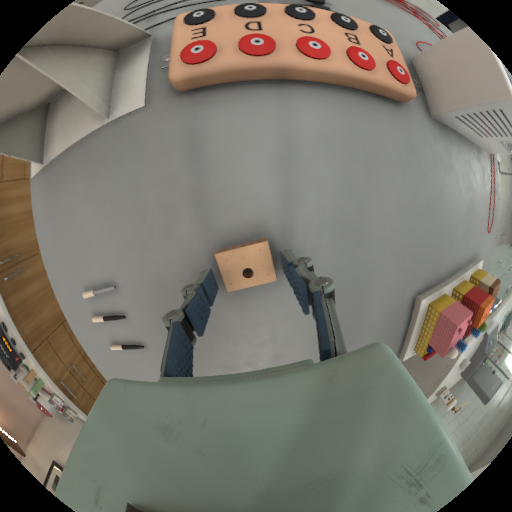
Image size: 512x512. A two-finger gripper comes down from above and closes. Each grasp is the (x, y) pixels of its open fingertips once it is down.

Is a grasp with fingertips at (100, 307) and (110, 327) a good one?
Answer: Yes

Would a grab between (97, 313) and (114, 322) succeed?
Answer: No

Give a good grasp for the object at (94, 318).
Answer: [[101, 303], [115, 329]]

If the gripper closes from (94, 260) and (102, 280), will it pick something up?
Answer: No

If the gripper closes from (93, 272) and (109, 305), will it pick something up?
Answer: Yes

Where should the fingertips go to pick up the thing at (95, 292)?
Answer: [[95, 281], [103, 299]]

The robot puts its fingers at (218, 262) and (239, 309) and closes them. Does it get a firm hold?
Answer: No

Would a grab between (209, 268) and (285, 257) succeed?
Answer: Yes

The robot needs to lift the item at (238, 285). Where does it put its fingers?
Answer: [[212, 272], [281, 255]]

